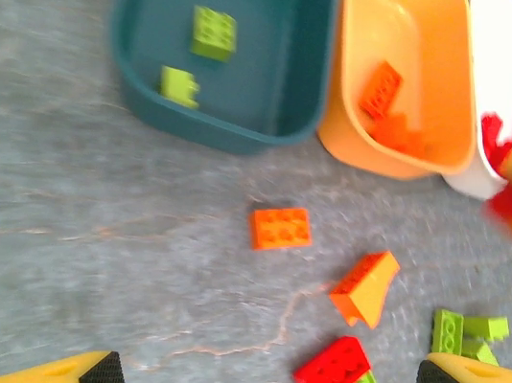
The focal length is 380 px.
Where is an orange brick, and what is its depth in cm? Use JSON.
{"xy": [276, 229], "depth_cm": 31.5}
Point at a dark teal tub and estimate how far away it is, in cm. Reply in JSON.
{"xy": [262, 100], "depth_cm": 34.6}
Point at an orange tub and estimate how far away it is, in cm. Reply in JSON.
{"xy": [421, 37], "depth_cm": 44.9}
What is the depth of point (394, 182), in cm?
40.8
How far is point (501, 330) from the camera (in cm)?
40.0
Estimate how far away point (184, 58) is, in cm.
32.0
